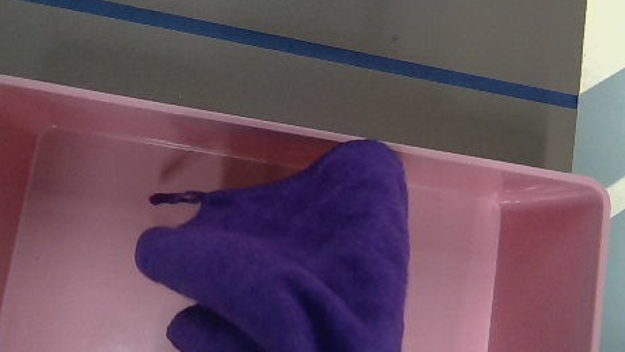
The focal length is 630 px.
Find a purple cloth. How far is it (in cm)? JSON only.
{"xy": [291, 265], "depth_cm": 24.5}
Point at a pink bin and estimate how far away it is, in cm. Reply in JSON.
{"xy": [37, 348], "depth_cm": 36.2}
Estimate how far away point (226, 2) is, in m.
0.41
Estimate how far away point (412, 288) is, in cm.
41.0
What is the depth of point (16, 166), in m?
0.35
